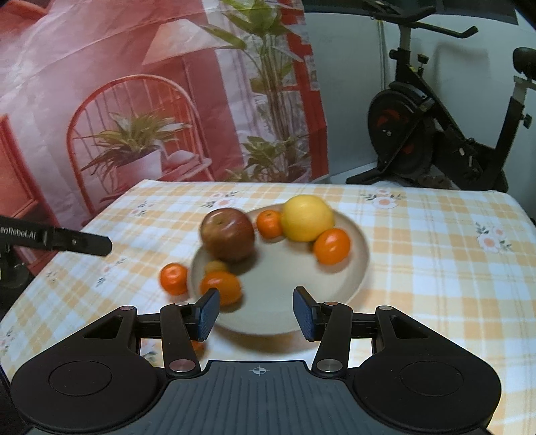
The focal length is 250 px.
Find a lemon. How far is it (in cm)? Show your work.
Position in the image: (306, 216)
Edges: (280, 218), (334, 218)
Size in pixels = 334 − 280 = 54 px
True size ≈ 6.1 cm
Depth = focal length × true size ÷ size in pixels = 250 × 6.1 ÷ 54 = 28.2 cm
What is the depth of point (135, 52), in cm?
49.4
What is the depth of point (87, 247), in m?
0.178
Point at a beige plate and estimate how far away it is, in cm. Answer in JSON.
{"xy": [283, 265], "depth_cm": 27.8}
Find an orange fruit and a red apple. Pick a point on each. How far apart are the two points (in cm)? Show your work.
Orange fruit: at (332, 247), depth ≈ 24.8 cm
Red apple: at (226, 230), depth ≈ 26.6 cm
Gap in the image plane ≈ 11.1 cm
Depth gap = 26.6 − 24.8 = 1.8 cm
Straight-line distance = √(gap in the image plane² + depth gap²) = √(11.1² + 1.8²) = 11.2 cm
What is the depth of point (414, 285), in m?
0.213
